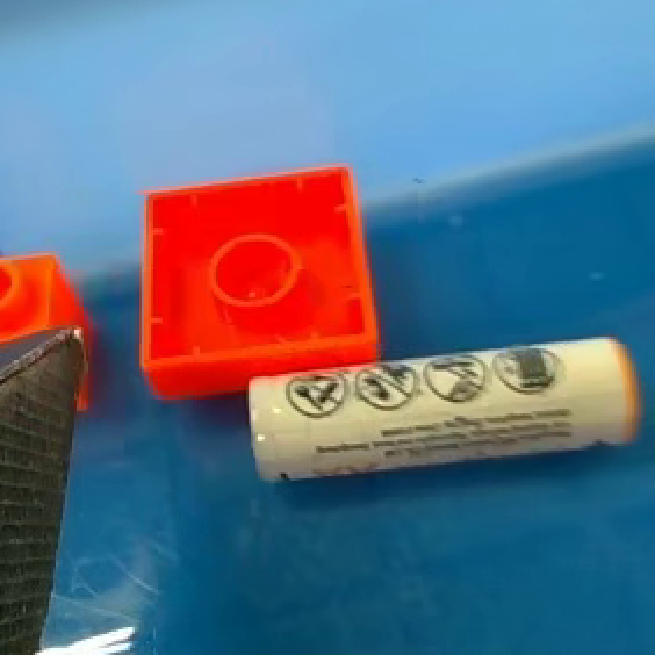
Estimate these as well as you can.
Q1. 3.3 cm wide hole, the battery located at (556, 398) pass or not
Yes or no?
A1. yes

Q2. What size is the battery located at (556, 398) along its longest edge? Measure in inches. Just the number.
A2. 2.1

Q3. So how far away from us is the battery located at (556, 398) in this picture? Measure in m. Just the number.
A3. 0.124

